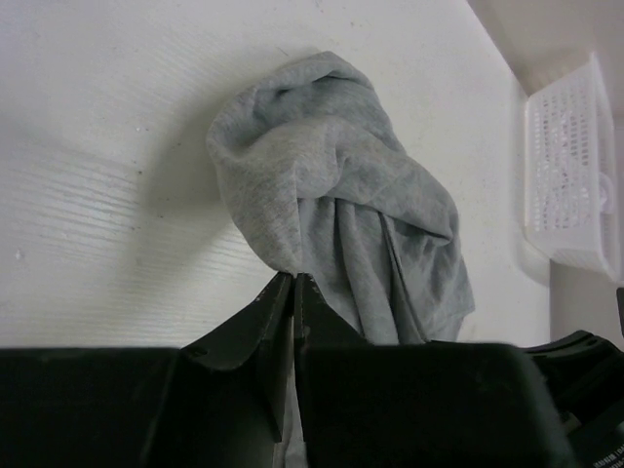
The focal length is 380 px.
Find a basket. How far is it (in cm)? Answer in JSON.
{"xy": [572, 224], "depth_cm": 57.3}
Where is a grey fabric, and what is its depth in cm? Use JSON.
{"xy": [377, 209], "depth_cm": 28.9}
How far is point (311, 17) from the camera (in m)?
0.295
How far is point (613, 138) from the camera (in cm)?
75.4
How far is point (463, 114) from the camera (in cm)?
48.6
